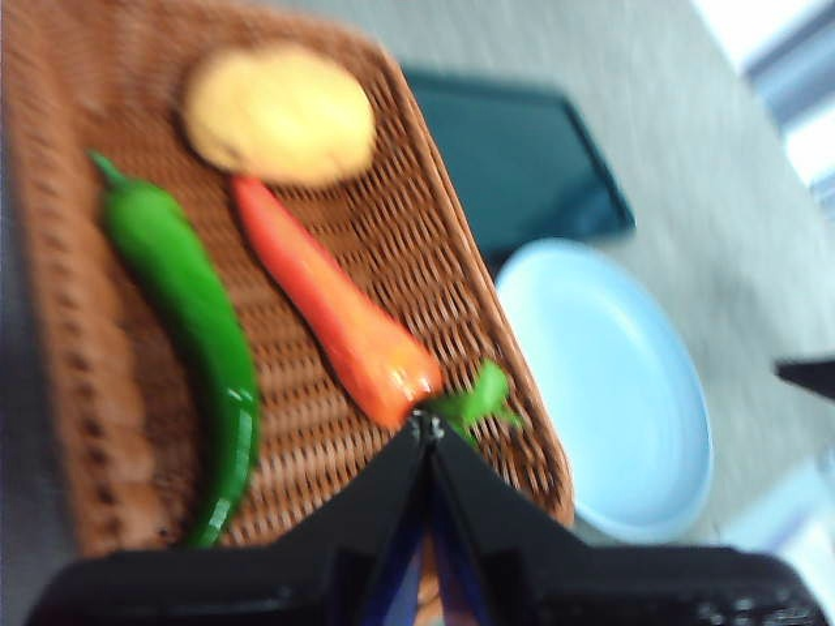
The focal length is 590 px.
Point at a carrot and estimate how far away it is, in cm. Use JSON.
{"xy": [381, 364], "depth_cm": 26.7}
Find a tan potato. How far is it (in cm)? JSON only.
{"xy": [277, 114], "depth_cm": 27.3}
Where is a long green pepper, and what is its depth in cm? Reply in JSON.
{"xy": [154, 240], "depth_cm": 24.0}
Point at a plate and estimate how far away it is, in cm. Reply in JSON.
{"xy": [609, 364], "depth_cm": 43.7}
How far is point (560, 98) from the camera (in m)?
0.565
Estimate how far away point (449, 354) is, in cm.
30.5
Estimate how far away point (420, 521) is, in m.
0.112
